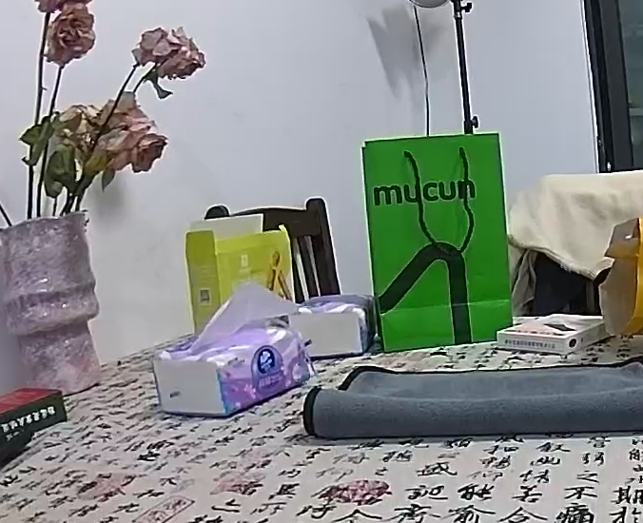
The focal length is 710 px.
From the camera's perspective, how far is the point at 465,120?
2144 mm

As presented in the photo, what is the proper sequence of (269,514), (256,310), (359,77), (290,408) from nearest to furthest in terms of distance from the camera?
(269,514) → (290,408) → (256,310) → (359,77)

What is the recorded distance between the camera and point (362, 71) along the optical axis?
207.2cm

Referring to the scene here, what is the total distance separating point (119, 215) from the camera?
1.188m

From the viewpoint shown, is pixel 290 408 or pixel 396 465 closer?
pixel 396 465

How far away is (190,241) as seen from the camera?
93.2cm

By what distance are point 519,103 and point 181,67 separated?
1.406 metres

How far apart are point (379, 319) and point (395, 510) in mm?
501

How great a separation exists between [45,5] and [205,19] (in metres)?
0.674

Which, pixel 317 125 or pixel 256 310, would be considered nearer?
pixel 256 310

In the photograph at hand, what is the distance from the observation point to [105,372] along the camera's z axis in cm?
104.0

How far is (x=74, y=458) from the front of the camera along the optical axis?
1.946 ft

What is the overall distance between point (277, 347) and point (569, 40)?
1843 millimetres

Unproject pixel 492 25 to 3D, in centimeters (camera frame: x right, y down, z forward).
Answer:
(51.3, -79.2, 217.9)

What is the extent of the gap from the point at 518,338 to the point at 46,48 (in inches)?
26.62

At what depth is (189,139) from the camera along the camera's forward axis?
1.365m

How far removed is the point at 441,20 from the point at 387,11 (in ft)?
0.565

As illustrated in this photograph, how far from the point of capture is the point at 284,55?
1.691 metres

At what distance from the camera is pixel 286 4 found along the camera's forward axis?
1700mm

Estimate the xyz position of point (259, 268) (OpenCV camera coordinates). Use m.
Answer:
(-0.088, 0.008, 1.005)

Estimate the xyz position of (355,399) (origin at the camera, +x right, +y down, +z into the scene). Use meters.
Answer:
(0.026, 0.108, 0.547)

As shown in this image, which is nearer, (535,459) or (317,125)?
(535,459)

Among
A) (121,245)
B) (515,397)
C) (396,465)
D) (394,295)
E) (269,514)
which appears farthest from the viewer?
(121,245)
